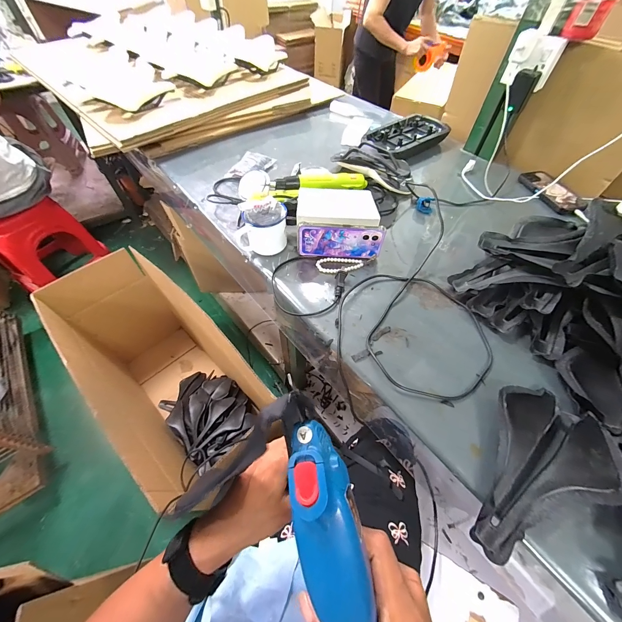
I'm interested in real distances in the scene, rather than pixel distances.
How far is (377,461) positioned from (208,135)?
3.236 feet

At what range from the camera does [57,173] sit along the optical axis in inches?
70.09

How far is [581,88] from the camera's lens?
64.6 centimetres

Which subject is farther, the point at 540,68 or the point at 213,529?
the point at 540,68

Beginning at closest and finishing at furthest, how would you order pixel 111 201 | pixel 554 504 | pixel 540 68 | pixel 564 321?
pixel 554 504 < pixel 564 321 < pixel 540 68 < pixel 111 201

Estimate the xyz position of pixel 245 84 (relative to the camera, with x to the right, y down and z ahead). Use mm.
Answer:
(-228, -791, 963)

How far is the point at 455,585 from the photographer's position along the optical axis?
0.462 metres

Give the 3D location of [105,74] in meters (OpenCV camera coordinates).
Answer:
(-0.657, -0.757, 0.884)

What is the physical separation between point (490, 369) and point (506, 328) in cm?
8.9

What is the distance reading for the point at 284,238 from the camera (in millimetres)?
578

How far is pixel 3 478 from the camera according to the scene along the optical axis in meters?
0.939

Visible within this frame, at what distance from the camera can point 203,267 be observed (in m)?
1.216

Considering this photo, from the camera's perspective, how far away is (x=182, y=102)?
34.14 inches

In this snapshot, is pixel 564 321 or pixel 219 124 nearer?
pixel 564 321

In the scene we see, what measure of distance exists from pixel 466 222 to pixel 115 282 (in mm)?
1208

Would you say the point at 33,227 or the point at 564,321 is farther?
the point at 33,227

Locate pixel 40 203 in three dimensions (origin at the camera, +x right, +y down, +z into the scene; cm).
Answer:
(-115.9, -45.9, 118.2)

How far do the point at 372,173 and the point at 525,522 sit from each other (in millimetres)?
734

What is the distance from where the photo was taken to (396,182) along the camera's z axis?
693 mm

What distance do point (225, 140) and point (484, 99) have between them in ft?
2.500

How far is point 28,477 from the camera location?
93.7cm

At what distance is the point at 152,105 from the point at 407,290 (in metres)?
0.926

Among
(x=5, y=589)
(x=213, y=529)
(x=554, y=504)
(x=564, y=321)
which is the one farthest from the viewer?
(x=5, y=589)
